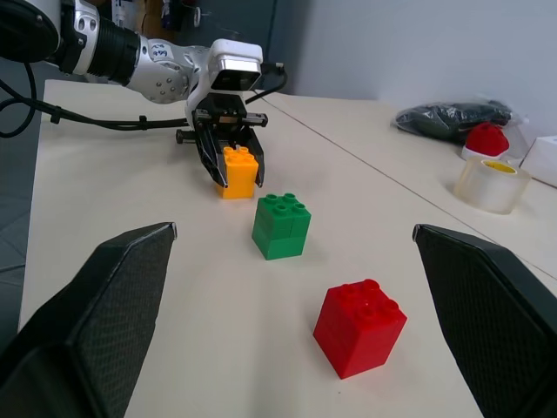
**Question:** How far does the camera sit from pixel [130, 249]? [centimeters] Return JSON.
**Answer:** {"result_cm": 7.2}

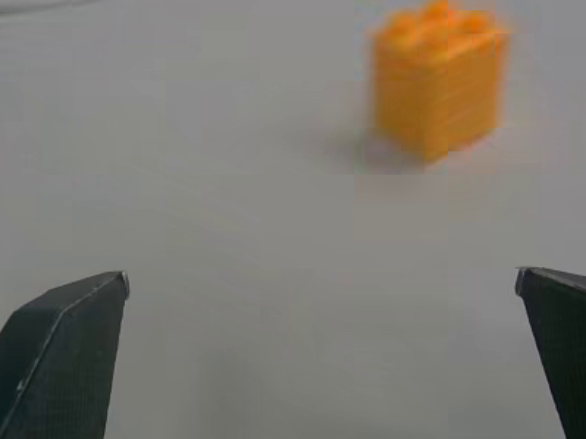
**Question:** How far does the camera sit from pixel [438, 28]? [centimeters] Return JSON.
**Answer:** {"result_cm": 18.0}

